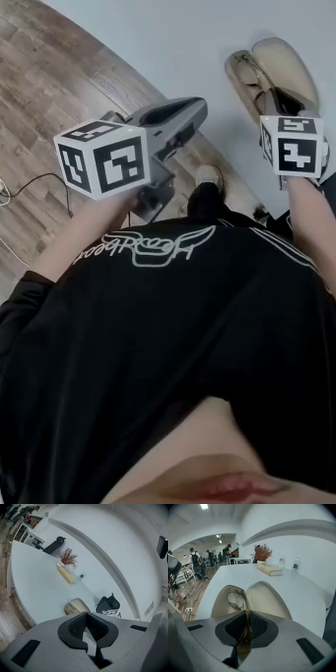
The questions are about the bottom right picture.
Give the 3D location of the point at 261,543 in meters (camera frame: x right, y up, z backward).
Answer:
(0.272, 1.159, -1.030)

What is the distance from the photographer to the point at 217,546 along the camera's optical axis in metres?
2.922

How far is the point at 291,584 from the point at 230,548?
4711mm

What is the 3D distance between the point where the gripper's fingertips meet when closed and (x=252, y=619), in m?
0.024

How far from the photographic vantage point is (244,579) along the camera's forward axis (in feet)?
0.945

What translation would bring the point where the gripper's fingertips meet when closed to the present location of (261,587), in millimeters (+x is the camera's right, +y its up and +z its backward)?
(46, 52, -49)

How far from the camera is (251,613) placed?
98mm

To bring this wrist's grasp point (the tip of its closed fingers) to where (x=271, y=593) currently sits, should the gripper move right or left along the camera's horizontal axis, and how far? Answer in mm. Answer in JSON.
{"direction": "right", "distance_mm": 65}

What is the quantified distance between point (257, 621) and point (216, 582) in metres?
0.279

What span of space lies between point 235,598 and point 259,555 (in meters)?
0.498

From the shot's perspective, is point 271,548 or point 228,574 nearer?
point 228,574

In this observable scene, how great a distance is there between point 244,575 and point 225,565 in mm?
507

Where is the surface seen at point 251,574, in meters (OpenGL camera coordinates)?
(-0.001, 0.103, -0.367)

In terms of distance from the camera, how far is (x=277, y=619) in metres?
0.069

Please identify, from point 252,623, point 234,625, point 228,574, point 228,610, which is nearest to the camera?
point 234,625

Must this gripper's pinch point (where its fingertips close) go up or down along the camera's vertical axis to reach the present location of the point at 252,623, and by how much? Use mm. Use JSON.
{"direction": "down", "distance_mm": 22}

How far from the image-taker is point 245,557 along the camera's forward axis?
2.135 meters

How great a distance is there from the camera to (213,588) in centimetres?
19.9

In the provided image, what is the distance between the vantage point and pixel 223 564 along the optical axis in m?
3.412

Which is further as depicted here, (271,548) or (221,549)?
(221,549)

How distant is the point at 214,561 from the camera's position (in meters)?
3.484

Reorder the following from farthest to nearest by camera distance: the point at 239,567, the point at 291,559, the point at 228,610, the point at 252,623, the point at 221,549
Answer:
the point at 221,549 > the point at 291,559 > the point at 239,567 > the point at 228,610 > the point at 252,623

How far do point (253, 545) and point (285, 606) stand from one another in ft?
6.505

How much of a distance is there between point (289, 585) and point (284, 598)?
150mm

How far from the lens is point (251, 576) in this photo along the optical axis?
32.9 cm

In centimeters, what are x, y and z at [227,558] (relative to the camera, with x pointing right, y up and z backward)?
(-166.2, 206.3, -292.7)

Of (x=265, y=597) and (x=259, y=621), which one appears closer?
(x=259, y=621)
